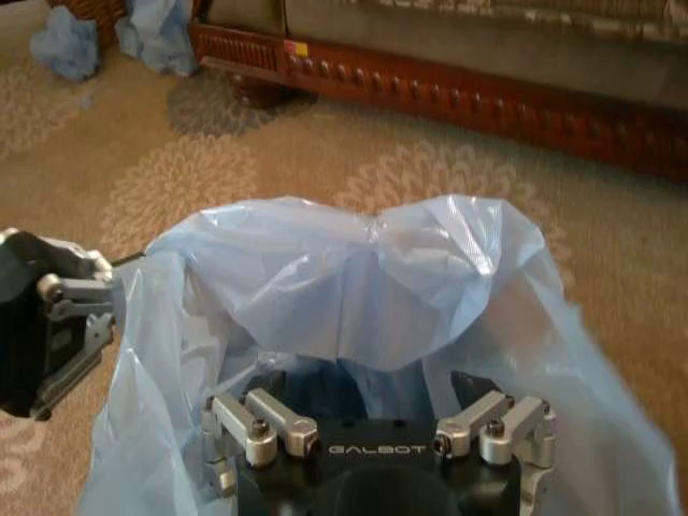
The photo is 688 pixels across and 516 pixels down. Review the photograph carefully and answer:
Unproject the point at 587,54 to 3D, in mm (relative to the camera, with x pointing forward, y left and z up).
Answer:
(543, -377, 248)

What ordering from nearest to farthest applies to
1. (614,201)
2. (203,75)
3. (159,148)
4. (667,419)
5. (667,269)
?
(667,419), (667,269), (614,201), (159,148), (203,75)

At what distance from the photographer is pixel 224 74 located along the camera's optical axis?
1.01 meters

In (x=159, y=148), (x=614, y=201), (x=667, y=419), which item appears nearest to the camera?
(x=667, y=419)

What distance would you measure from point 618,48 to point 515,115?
156 millimetres

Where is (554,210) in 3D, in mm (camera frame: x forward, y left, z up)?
(677, -404, 80)

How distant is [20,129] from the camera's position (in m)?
0.89

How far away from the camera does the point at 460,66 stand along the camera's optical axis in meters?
0.64

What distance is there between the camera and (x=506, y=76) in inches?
24.28

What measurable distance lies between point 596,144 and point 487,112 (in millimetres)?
185

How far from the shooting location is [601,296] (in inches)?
22.55

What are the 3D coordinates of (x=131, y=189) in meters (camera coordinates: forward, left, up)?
(0.761, 0.473, 0.123)

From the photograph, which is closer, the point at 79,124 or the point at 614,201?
the point at 614,201

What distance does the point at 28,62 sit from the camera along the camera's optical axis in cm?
108.1

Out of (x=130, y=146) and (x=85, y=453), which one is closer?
(x=85, y=453)

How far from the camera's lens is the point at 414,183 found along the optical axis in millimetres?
735

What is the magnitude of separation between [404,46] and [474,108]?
0.16m

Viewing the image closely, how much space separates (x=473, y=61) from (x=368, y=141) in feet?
0.88

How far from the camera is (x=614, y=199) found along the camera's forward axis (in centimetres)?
67.9

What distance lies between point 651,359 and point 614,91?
0.32 meters

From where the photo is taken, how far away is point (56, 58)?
95.2 cm

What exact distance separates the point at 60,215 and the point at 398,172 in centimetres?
71.4

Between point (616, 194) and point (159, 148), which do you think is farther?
point (159, 148)
